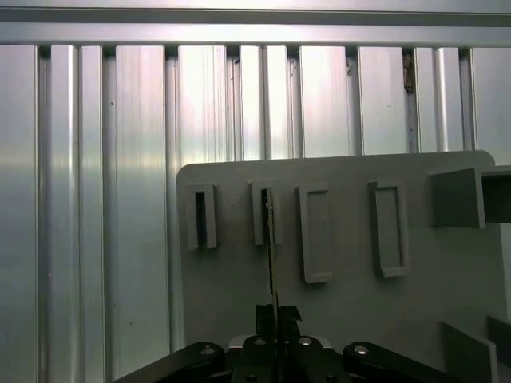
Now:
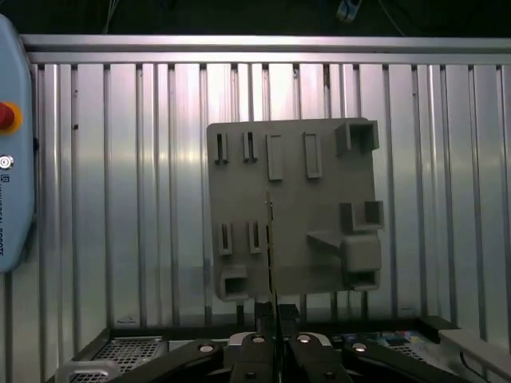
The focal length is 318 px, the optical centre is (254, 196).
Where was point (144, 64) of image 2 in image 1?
[54, 45]
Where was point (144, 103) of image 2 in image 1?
[54, 123]
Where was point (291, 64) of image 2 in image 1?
[343, 47]
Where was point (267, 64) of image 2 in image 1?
[296, 46]
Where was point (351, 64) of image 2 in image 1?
[456, 47]
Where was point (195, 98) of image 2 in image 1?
[156, 113]
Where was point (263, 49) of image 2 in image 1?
[289, 19]
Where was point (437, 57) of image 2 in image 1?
out of view
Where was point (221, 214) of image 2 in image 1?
hidden
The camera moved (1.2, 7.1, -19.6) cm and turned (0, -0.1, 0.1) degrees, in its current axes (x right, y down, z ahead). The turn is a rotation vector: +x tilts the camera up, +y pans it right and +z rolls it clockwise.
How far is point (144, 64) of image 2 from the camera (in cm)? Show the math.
In image 1: (54, 45)
Lens distortion: small
Corrected for the turn = (54, 45) rotated by (0, 0.1, -0.1) degrees = (55, 46)
Disparity in x = 55 - 144 = -89 px
Pixels from centre = 55 - 254 = -199 px
Depth = (focal length * move right - pixels from centre * move ahead) / disparity = (318 * 1.2 - (-199) * (-19.6)) / (-89) = (381.6 - 3900.4) / (-89) = -3518.8 / (-89) = 39.5 cm
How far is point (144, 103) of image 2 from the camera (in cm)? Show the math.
In image 1: (54, 123)
Lens distortion: small
Corrected for the turn = (54, 123) rotated by (0, 0.1, -0.1) degrees = (55, 123)
Disparity in x = 55 - 144 = -89 px
Pixels from centre = 55 - 254 = -199 px
Depth = (focal length * move right - pixels from centre * move ahead) / disparity = (318 * 1.2 - (-199) * (-19.6)) / (-89) = (381.6 - 3900.4) / (-89) = -3518.8 / (-89) = 39.5 cm
